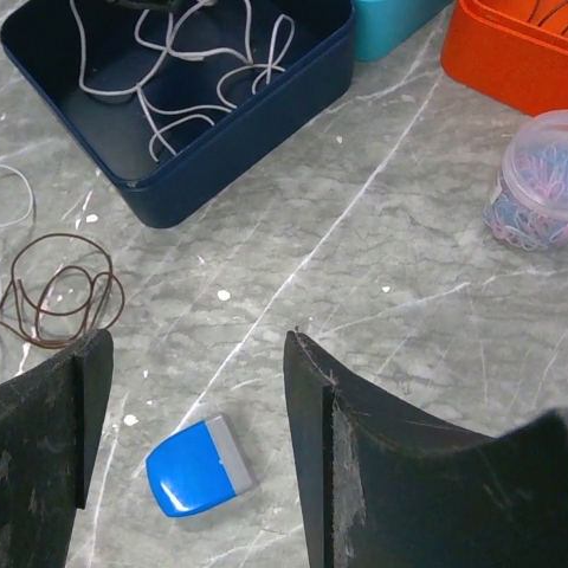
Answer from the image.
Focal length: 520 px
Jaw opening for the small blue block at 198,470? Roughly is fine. The real width of the small blue block at 198,470 is roughly 5 cm.
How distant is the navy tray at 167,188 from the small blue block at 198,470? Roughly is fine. distance from the small blue block at 198,470 to the navy tray at 167,188 is roughly 16 cm
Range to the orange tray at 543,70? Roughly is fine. The z-distance from the camera to the orange tray at 543,70 is 29 cm.
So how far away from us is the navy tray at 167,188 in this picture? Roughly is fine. The camera sees the navy tray at 167,188 at a depth of 31 cm.
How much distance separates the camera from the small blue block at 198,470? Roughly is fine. From the lens, the small blue block at 198,470 is about 27 cm away.
